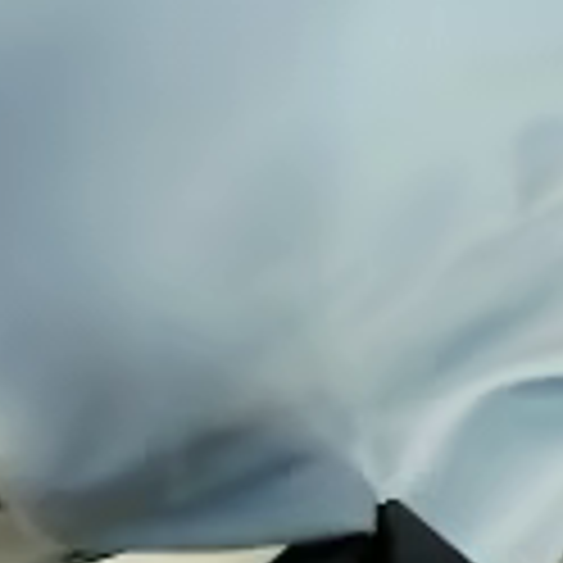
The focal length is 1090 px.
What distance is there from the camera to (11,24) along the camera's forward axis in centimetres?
12.6

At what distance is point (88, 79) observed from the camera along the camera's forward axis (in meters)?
0.133

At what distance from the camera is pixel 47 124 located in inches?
5.27

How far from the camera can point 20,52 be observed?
128 millimetres

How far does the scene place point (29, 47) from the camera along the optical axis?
0.128m

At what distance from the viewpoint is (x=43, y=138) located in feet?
0.442

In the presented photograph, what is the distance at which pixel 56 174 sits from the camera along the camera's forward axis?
0.453 ft
